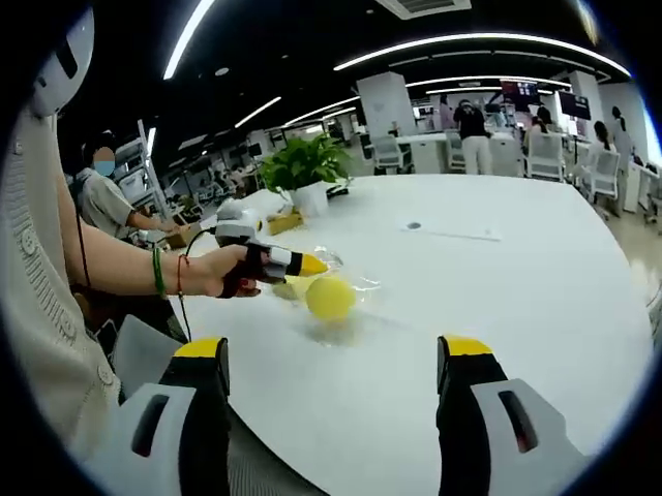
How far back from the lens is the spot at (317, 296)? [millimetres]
Approximately 329 mm
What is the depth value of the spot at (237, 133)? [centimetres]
Approximately 502.8 cm
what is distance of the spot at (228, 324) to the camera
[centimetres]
Approximately 42.3 cm
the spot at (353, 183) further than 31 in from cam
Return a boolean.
True
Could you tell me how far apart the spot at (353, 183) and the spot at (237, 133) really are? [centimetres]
Approximately 539.0 cm
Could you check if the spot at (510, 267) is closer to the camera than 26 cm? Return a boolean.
False
